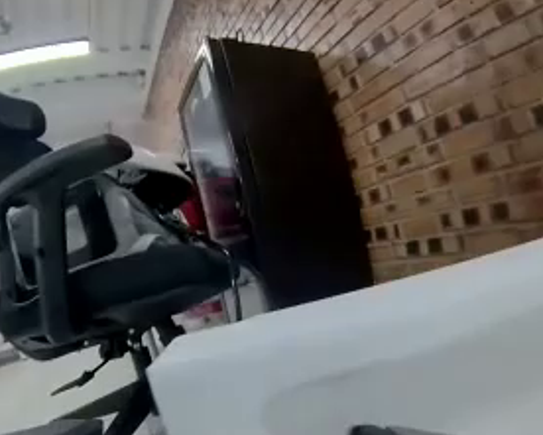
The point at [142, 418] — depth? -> 54.2 centimeters
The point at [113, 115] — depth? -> 327.0 centimeters
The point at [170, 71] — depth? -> 242.1 centimeters
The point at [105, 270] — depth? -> 42.2 centimeters
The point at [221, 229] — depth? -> 95.0 centimeters
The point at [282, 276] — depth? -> 79.0 centimeters
